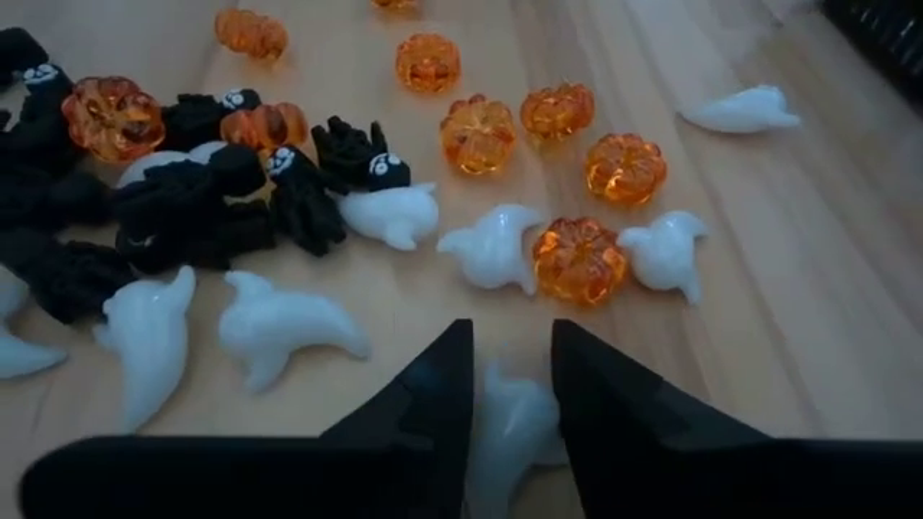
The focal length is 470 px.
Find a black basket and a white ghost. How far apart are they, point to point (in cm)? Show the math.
Black basket: pixel (899, 42), depth ≈ 16.8 cm
White ghost: pixel (277, 322), depth ≈ 10.3 cm
Gap in the image plane ≈ 21.8 cm
Depth gap = 16.8 − 10.3 = 6.5 cm
Distance = √(gap in the image plane² + depth gap²) = √(21.8² + 6.5²) = 22.7 cm
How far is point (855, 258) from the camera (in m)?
0.13
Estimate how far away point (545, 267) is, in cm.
11.8
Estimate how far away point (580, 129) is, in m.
0.15
